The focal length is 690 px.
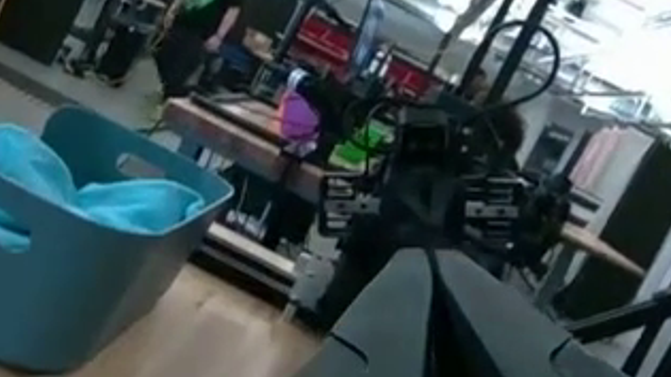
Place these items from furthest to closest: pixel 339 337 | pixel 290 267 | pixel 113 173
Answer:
pixel 290 267, pixel 113 173, pixel 339 337

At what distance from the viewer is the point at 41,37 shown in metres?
5.538

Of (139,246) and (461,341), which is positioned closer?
(461,341)

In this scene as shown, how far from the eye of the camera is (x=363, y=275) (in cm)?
76.6

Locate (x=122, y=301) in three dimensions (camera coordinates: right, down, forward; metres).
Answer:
(-0.144, 0.077, 0.482)

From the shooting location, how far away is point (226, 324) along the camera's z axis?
67.7 centimetres

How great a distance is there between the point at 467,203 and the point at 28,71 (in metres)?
5.264

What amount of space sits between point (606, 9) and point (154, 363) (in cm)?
529.1

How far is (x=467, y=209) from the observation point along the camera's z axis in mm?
625

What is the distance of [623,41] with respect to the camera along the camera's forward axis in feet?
16.902

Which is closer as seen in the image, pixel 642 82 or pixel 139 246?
pixel 139 246

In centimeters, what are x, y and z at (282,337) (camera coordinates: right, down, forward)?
(-5.3, 15.0, 70.8)

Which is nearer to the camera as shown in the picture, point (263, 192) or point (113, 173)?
point (113, 173)

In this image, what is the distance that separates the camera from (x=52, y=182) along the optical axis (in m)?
0.538

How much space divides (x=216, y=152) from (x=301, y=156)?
8.95 inches

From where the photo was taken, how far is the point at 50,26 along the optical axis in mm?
5539

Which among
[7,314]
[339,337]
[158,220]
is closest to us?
[339,337]

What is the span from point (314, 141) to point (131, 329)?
1501mm

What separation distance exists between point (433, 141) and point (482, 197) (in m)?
0.067

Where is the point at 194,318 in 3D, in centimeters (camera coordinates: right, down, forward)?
(-13.1, 12.1, 66.0)

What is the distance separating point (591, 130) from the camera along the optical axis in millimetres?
5268

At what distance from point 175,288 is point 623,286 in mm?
4285

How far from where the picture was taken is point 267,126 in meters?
2.113
